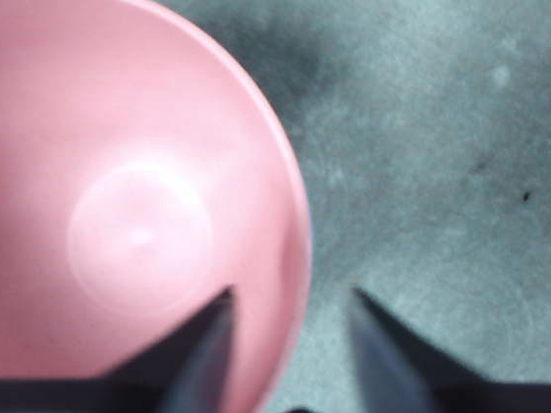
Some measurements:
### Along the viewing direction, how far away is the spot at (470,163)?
20.3 cm.

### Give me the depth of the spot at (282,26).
20.7 cm.

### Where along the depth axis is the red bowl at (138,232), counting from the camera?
20.5 cm.

